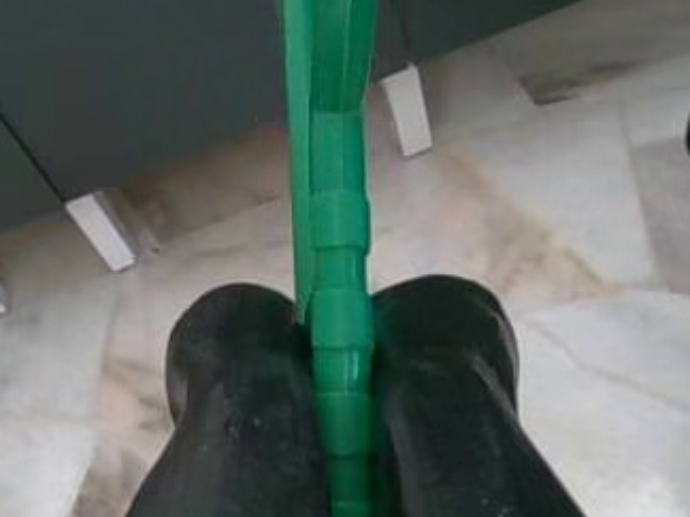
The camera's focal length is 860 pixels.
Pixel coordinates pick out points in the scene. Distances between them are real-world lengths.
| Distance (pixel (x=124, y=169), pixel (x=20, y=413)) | 13.4 in |
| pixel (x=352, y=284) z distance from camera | 3.2 in |
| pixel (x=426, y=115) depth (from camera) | 43.0 in |
